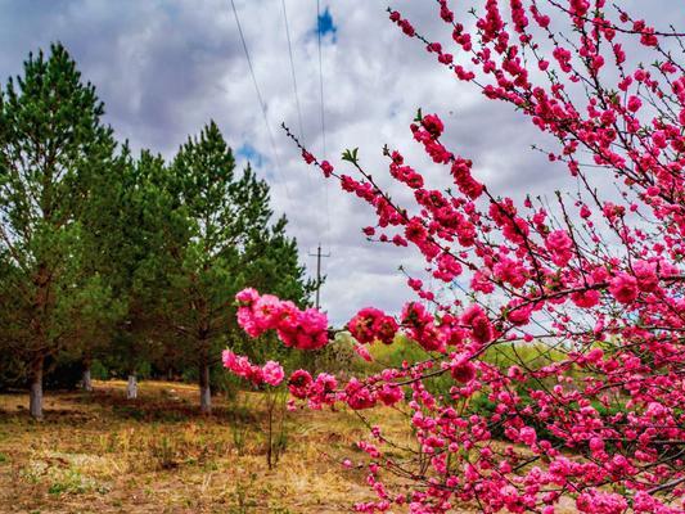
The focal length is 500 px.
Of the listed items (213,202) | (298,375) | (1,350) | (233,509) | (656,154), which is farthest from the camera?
(213,202)

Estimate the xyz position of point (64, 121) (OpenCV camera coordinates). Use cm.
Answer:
(-730, -359, 1369)

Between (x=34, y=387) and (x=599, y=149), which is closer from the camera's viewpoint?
(x=599, y=149)

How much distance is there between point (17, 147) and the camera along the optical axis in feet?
43.7

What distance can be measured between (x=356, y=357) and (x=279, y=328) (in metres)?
17.2

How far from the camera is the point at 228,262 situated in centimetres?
1441

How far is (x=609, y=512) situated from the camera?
238 cm

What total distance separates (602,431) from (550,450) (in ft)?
2.29

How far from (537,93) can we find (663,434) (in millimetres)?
2680

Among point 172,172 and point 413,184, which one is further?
point 172,172

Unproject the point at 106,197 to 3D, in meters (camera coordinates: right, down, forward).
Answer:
(-6.61, -1.68, 14.47)

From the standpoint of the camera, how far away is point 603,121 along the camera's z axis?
343cm

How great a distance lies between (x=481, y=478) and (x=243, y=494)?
389cm

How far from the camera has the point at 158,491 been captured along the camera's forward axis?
676 cm

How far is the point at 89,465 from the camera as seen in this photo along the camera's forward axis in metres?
7.87

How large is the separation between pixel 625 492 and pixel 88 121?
14957 mm

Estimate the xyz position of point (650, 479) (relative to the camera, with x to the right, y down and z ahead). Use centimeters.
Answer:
(238, 172, 367)

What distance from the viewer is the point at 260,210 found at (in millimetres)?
15981

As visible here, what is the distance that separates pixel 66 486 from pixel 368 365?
1546cm

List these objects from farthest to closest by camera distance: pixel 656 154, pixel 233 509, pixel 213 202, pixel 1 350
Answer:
pixel 213 202
pixel 1 350
pixel 233 509
pixel 656 154

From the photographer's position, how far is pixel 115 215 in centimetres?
1582

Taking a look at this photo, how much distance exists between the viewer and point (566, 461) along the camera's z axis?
9.11 feet

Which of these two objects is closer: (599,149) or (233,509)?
(599,149)
